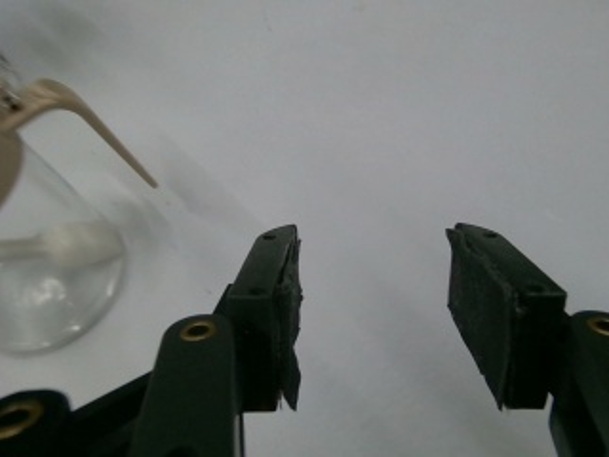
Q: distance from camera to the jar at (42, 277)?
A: 8.8in
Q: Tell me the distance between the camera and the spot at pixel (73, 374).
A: 7.8in
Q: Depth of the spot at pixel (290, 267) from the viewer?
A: 3.4in
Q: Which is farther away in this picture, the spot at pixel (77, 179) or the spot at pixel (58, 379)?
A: the spot at pixel (77, 179)
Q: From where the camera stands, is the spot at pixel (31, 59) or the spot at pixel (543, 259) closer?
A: the spot at pixel (543, 259)
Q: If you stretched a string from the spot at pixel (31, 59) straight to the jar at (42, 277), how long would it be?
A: 8.4in
